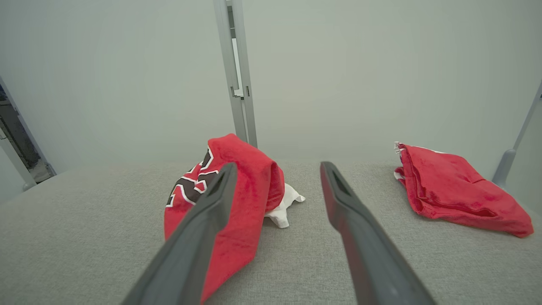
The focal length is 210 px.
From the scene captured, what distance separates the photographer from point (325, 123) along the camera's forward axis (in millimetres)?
757

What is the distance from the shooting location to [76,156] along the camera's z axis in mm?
952

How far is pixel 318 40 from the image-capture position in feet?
2.119

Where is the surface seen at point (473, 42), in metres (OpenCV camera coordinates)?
(0.621, -0.335, 0.604)

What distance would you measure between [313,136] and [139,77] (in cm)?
67.8

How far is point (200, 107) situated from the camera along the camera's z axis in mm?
783

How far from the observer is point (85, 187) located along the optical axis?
451mm

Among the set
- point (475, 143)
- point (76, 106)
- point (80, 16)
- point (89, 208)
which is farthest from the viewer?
point (76, 106)

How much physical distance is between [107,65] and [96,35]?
101mm

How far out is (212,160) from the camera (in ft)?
0.851

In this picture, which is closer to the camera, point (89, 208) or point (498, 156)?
point (89, 208)

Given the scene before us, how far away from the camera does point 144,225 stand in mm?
324

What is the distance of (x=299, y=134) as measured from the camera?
78.7cm

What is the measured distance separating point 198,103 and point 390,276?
2.653 feet

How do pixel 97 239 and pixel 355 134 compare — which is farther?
pixel 355 134

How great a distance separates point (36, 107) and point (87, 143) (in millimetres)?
258

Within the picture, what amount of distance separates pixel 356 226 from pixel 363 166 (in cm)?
41.7

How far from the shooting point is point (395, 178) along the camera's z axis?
38.8 cm

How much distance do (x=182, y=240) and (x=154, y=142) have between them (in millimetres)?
927

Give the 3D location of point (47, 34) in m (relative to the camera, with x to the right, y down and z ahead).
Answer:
(-0.820, -0.431, 0.717)

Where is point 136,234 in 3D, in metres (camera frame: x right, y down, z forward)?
(-0.201, 0.125, 0.311)

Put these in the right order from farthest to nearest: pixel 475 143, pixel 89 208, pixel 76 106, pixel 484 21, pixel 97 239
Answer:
1. pixel 76 106
2. pixel 475 143
3. pixel 484 21
4. pixel 89 208
5. pixel 97 239

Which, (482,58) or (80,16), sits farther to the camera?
(80,16)
